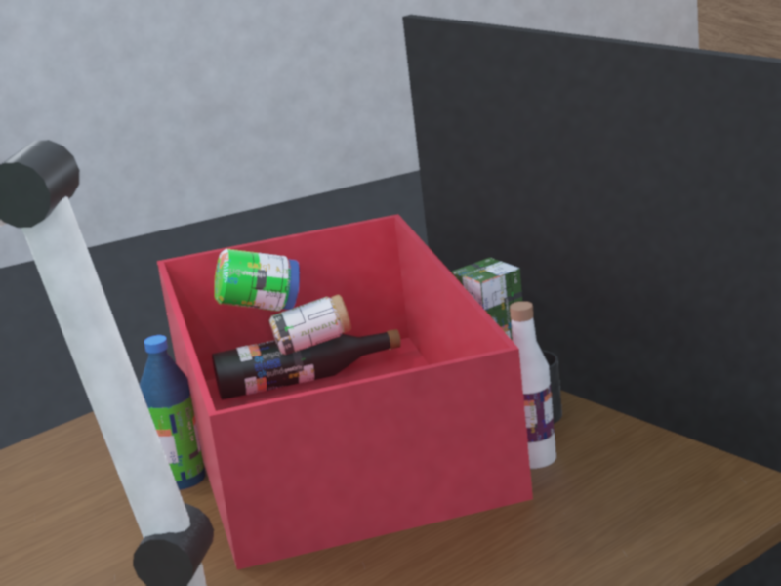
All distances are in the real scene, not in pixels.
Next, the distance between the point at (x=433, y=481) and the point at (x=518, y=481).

The distance is about 0.12m.

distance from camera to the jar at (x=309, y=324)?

It's 2.25m away.

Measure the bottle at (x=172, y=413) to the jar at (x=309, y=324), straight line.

~0.32m

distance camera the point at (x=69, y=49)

5.09m, roughly.

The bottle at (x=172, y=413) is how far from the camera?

Close to 2.02m.

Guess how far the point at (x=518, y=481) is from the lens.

It's 1.91m away.

